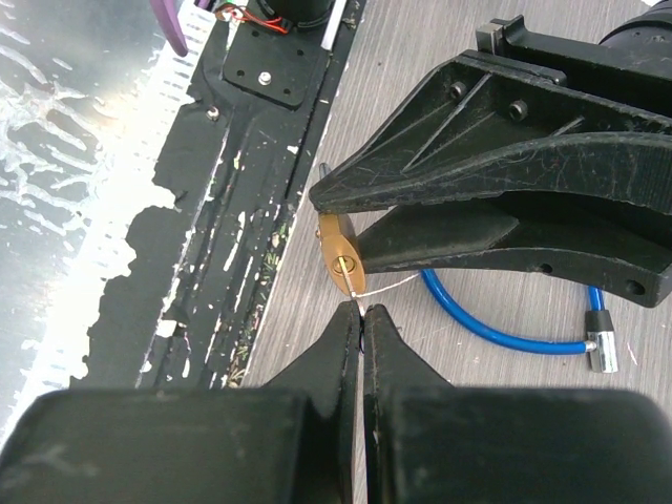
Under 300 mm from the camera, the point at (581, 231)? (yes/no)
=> Yes.
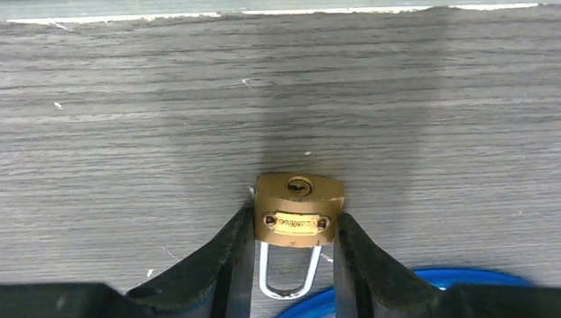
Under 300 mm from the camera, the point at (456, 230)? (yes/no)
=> Yes.
